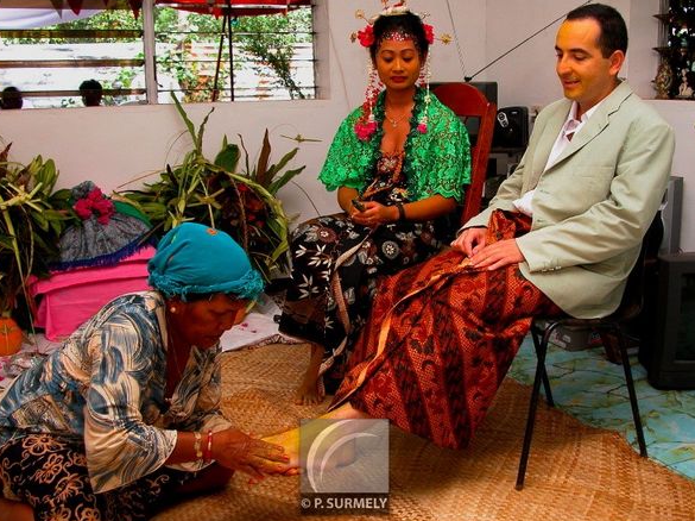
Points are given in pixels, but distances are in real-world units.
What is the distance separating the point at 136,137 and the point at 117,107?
6.7 inches

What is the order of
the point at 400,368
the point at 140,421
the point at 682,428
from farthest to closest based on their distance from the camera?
the point at 682,428 → the point at 400,368 → the point at 140,421

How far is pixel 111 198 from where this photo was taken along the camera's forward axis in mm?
3973

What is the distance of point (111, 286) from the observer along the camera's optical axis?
3.76 meters

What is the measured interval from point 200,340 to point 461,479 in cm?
93

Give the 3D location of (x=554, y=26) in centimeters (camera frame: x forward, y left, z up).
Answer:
(397, -99, 112)

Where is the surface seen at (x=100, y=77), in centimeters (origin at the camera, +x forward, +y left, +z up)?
(425, 127, 94)

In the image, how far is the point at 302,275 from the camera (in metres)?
2.93

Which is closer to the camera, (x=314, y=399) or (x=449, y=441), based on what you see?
(x=449, y=441)

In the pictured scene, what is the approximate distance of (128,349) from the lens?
6.12ft

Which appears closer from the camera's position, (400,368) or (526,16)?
(400,368)

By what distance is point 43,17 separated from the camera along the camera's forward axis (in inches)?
162

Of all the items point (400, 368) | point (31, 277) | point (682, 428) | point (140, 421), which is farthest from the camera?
point (31, 277)

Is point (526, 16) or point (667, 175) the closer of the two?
point (667, 175)

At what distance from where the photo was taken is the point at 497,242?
2.51 meters

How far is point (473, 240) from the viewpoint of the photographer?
8.73 ft

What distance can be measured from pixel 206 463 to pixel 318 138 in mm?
2504

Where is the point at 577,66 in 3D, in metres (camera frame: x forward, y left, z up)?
(2.42, -0.67, 0.57)

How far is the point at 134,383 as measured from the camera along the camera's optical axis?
1.87 m

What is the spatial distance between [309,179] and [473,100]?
4.71 ft

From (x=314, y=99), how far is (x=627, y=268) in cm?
253

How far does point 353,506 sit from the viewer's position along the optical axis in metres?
2.22

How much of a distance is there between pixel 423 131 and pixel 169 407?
4.91 feet
